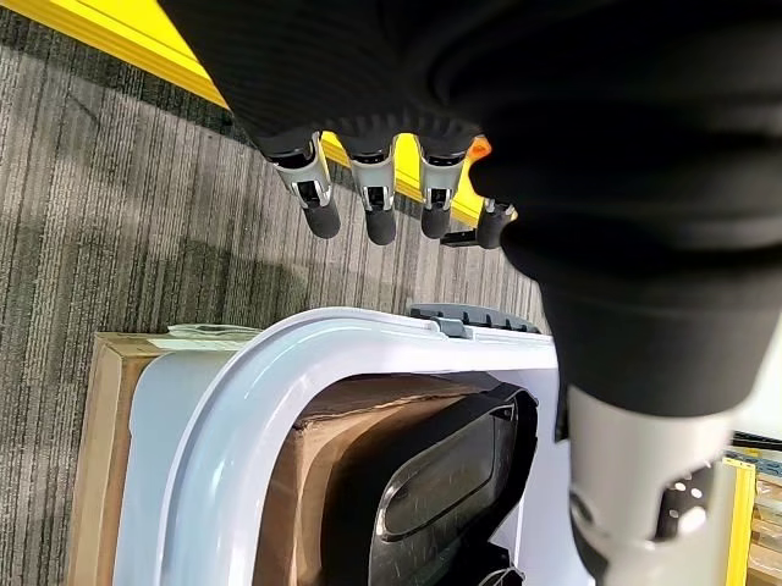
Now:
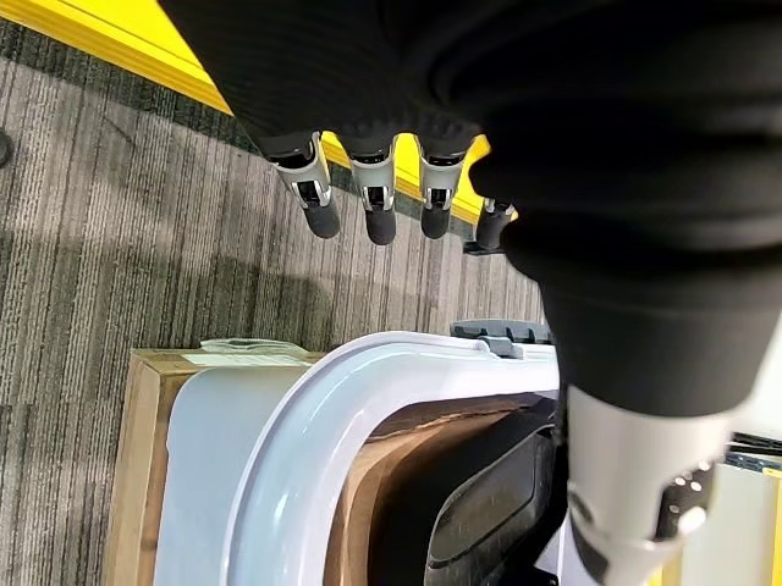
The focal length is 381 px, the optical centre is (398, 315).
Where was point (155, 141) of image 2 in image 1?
[122, 119]
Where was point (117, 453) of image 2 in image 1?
[81, 438]
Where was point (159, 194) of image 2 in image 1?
[125, 175]
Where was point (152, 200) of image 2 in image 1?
[117, 181]
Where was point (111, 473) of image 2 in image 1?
[75, 457]
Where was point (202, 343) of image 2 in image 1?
[169, 328]
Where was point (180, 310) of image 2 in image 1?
[146, 294]
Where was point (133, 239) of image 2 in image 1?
[98, 221]
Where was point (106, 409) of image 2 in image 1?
[70, 393]
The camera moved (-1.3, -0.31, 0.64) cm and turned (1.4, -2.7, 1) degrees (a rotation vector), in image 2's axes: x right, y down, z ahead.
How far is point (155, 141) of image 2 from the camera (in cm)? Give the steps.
Same point in image 1: (122, 119)
Lens distortion: small
With the camera's turn undone = (122, 119) rotated by (-1.4, 2.7, -1) degrees = (148, 141)
Disparity in x = 148 - 155 = -7 px, too small to triangulate
Depth: about 43.2 cm
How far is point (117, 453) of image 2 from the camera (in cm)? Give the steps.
Same point in image 1: (81, 438)
Lens distortion: small
With the camera's turn undone = (81, 438) rotated by (-1.4, 2.7, -1) degrees = (110, 449)
Disparity in x = 110 - 117 = -7 px, too small to triangulate
Depth: about 41.1 cm
